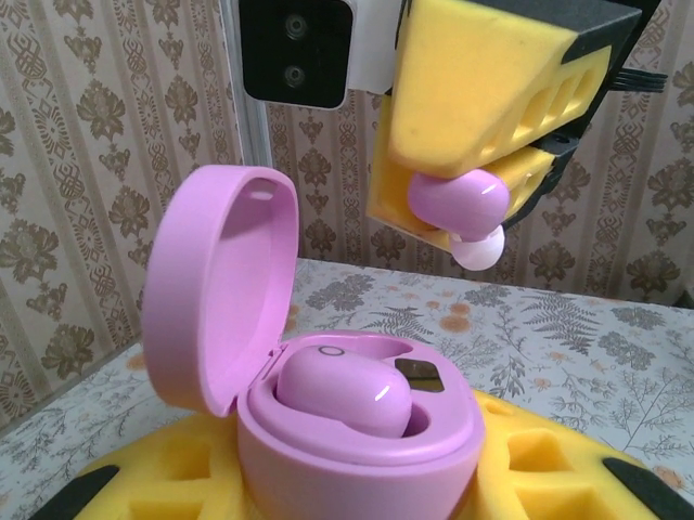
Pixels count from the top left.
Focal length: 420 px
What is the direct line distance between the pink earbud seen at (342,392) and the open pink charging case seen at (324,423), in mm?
roughly 5mm
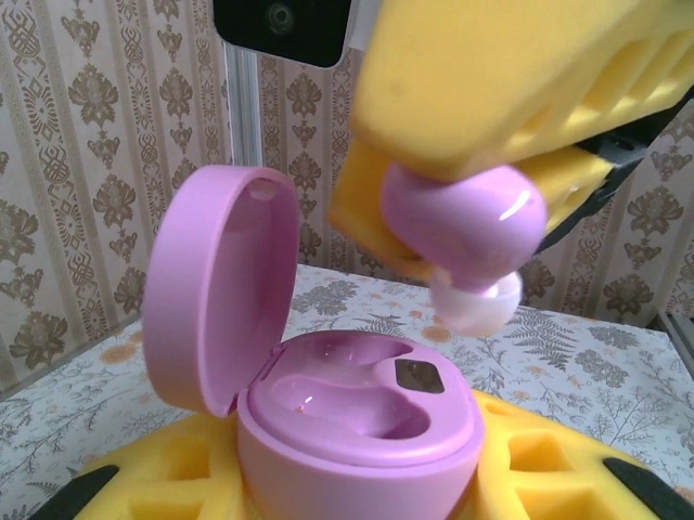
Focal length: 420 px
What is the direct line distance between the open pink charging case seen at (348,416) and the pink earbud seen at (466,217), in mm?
roughly 35mm
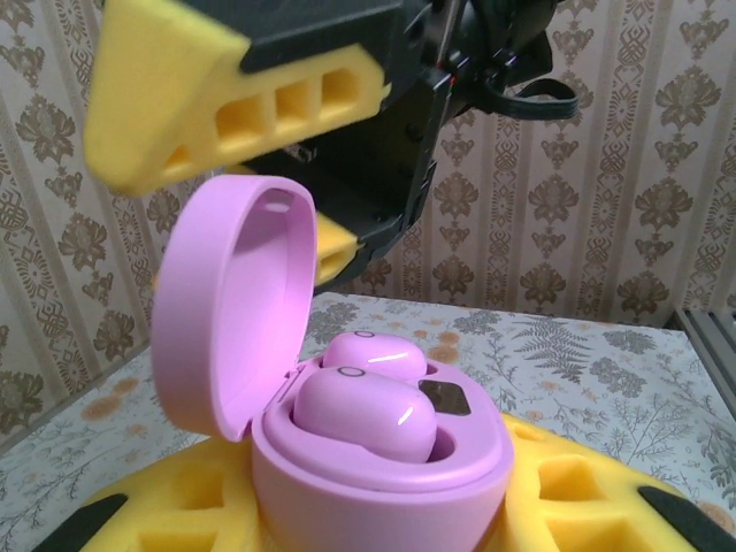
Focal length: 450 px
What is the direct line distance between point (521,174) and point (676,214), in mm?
roughly 211mm
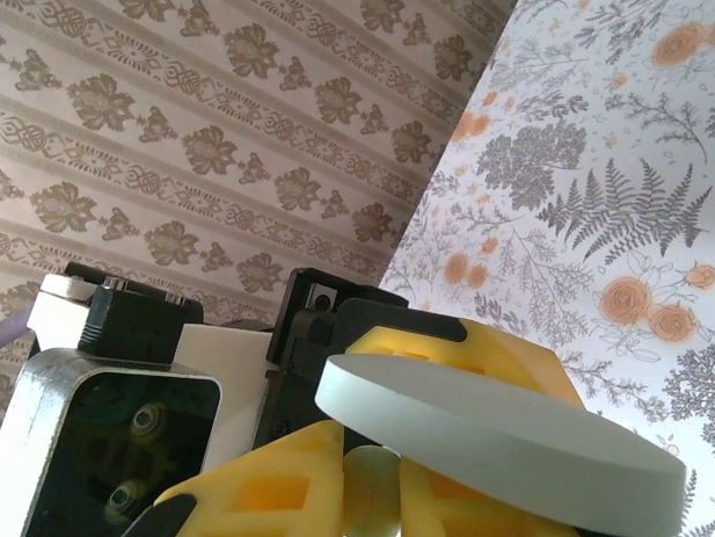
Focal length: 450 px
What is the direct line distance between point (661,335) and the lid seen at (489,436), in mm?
roughly 351mm
